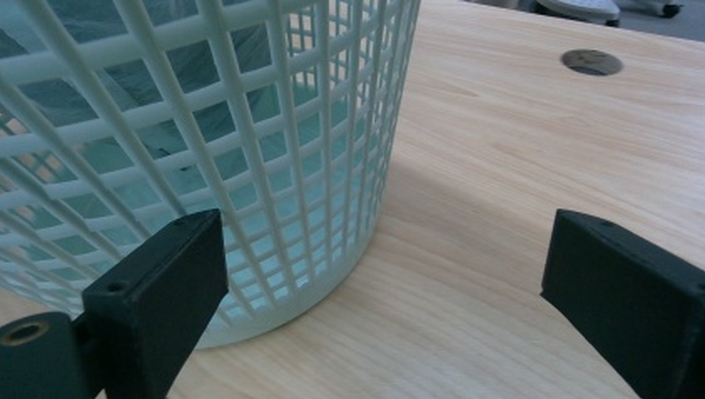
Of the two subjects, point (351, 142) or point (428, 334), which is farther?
point (428, 334)

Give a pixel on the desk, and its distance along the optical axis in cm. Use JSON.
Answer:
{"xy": [500, 167], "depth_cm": 24.0}

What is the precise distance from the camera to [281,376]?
0.530ft

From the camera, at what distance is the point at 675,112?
0.266 metres

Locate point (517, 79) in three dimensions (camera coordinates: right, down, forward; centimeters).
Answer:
(14.1, -10.3, 31.0)

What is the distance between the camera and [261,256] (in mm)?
127

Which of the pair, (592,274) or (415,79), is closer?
(592,274)

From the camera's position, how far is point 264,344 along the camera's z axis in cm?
17.2

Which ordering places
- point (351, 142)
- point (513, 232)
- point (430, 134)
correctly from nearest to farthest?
point (351, 142)
point (513, 232)
point (430, 134)

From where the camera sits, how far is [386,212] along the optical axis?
22.0 cm

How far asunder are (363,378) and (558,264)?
0.102 meters

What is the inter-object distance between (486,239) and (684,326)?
0.467 ft

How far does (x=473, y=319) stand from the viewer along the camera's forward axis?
17.3cm

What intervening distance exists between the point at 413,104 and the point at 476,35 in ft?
0.454

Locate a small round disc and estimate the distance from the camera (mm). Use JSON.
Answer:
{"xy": [590, 60], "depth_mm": 323}

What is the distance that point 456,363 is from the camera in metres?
0.160

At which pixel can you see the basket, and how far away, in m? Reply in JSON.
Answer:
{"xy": [206, 151], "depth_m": 0.081}

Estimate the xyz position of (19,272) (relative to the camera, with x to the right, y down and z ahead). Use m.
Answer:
(-0.112, 0.025, 0.121)

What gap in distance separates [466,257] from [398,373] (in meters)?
0.071

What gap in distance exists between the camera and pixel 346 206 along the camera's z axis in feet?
0.501
